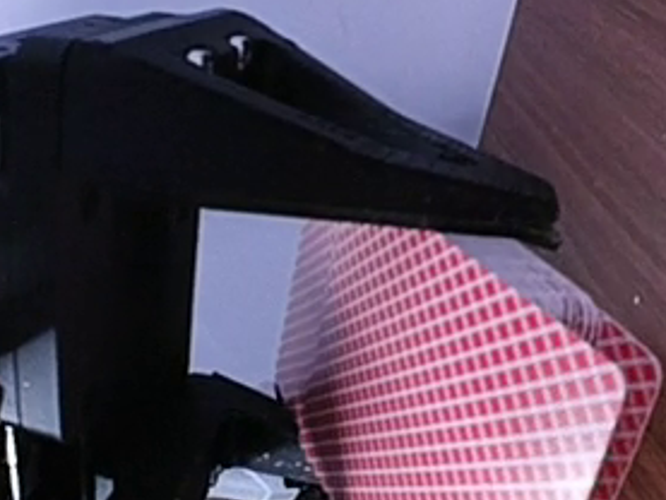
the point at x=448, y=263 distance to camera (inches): 4.8
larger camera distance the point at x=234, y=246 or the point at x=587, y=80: point at x=234, y=246
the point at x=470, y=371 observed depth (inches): 4.6
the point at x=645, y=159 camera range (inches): 15.1
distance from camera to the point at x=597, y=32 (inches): 16.5
